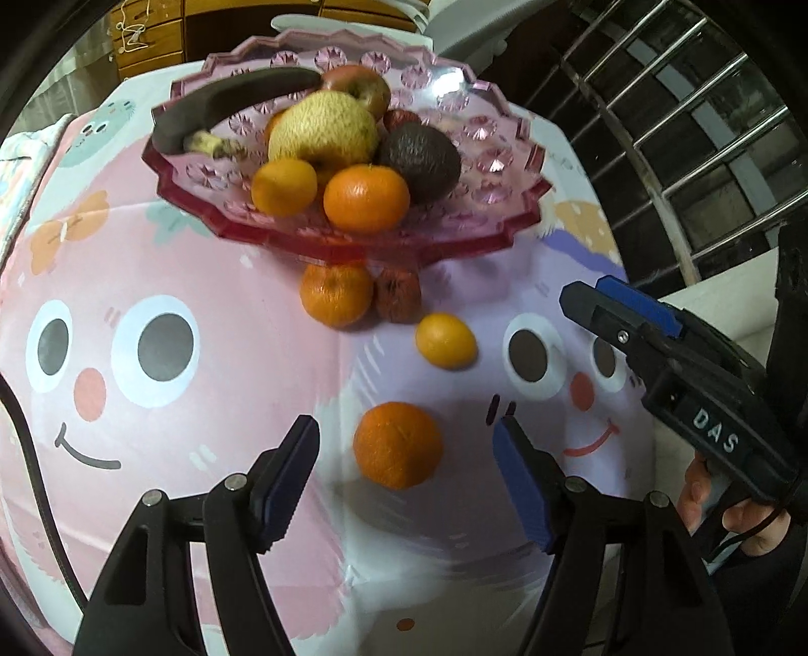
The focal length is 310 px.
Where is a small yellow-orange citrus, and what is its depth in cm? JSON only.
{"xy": [446, 339], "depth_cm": 17.0}
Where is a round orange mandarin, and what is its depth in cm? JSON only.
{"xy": [397, 445], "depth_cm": 13.6}
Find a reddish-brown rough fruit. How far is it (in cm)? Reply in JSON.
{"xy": [399, 293], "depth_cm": 16.8}
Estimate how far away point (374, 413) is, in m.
0.146
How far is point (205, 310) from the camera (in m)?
0.156
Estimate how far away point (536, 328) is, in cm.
22.5
